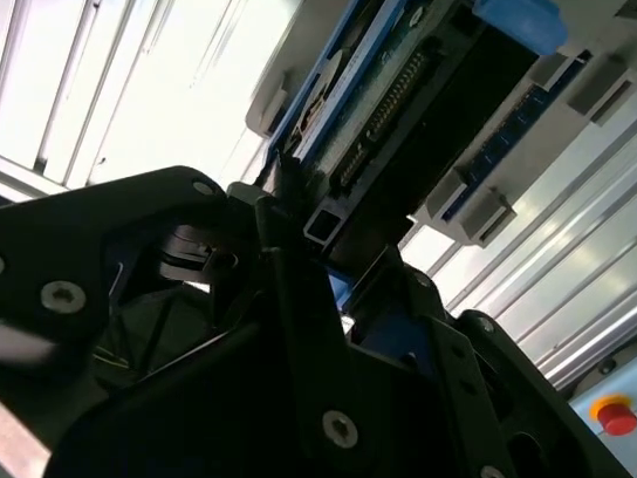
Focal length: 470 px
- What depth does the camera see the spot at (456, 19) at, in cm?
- Around 10.6 centimeters.
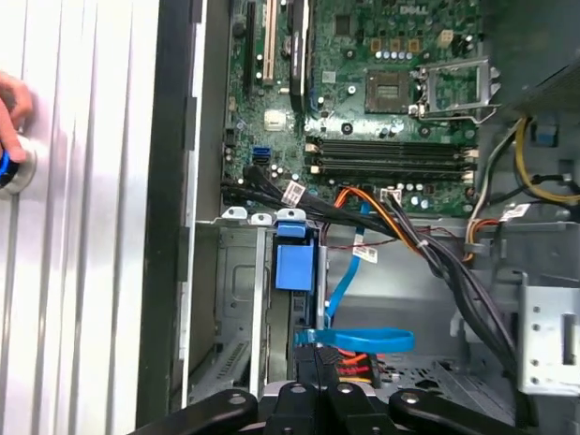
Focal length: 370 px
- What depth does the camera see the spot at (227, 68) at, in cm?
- Around 37.0 centimeters.
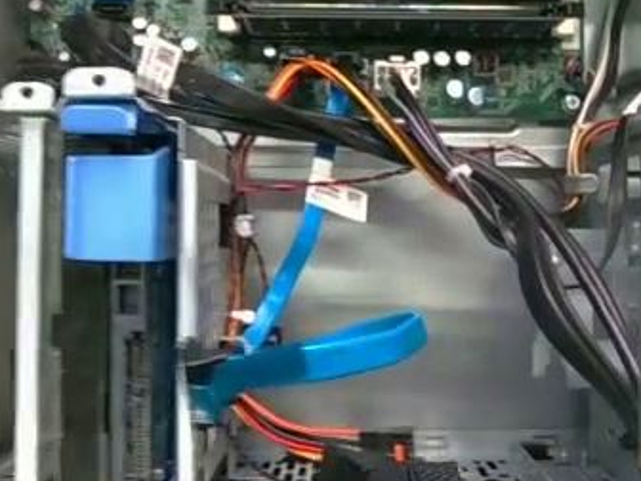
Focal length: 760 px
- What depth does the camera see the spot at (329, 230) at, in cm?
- Around 34.8 centimeters.
